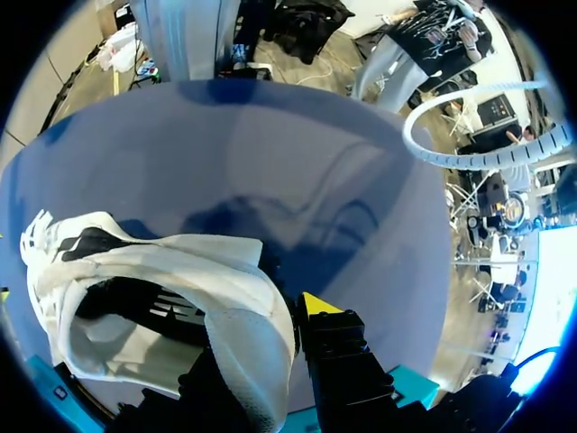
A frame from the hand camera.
Would you say the spot at (163, 126) sits under 50 cm away from the camera?
Yes
Estimate the camera's range to the spot at (281, 229). Reply in plain English.
The camera sees the spot at (281, 229) at a depth of 26.5 cm.
Which one's further back, the spot at (209, 159) or the spot at (413, 198)? Reply in plain English.
Measured from the camera, the farther of the spot at (209, 159) and the spot at (413, 198) is the spot at (413, 198).
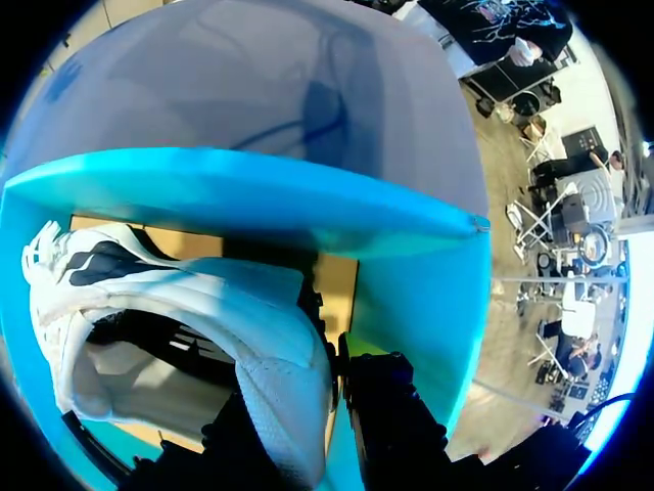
Would you say the spot at (398, 335) sits under 30 cm away from the camera?
Yes
Estimate the camera's range to the spot at (428, 371). Reply in plain English.
The camera sees the spot at (428, 371) at a depth of 9.0 cm.
Which one's further back, the spot at (339, 318) or the spot at (435, 261)? Reply in plain English.
Measured from the camera, the farther of the spot at (339, 318) and the spot at (435, 261) is the spot at (339, 318).
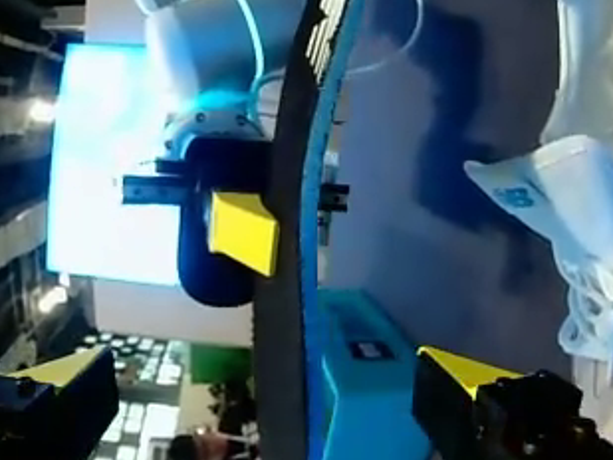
Would you say the spot at (405, 175) sits under 100 cm away from the camera?
Yes
Estimate the camera's range to the spot at (34, 254). Reply in plain English.
The camera sees the spot at (34, 254) at a depth of 584.4 cm.
Which one's further back, the insole at (300, 246) or the spot at (471, 62)? Reply in plain English.
Measured from the camera, the farther of the insole at (300, 246) and the spot at (471, 62) is the spot at (471, 62).
